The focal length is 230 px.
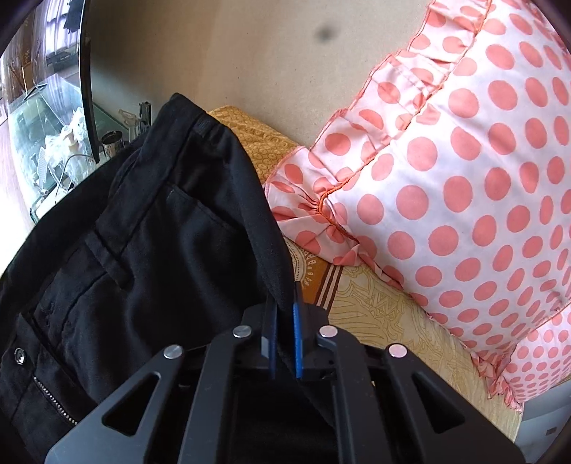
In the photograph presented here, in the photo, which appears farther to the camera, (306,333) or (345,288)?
(345,288)

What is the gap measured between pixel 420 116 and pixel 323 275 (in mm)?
169

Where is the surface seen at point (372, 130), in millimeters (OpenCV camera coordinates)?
(82, -96, 186)

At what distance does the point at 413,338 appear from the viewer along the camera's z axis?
19.7 centimetres

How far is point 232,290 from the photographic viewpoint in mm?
146

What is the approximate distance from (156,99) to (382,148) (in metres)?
0.48

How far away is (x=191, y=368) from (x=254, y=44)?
1.201 ft

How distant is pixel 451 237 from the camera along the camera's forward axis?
0.498 ft

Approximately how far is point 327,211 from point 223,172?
11.8 centimetres

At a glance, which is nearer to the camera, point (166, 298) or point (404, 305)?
point (166, 298)

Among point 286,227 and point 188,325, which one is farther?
point 286,227

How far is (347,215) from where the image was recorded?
0.706ft

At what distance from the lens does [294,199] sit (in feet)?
0.73

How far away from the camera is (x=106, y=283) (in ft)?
0.36

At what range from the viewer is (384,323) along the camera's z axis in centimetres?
19.6

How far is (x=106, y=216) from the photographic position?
134 millimetres

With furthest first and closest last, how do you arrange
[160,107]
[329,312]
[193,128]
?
[160,107]
[329,312]
[193,128]

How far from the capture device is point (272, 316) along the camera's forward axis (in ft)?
0.30

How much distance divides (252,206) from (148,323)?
0.10m

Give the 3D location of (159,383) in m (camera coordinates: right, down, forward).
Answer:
(-0.038, 0.045, 0.048)

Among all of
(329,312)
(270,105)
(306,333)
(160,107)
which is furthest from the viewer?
(160,107)

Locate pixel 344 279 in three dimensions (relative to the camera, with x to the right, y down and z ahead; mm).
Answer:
(56, 46, 207)

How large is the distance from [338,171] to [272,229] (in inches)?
5.66
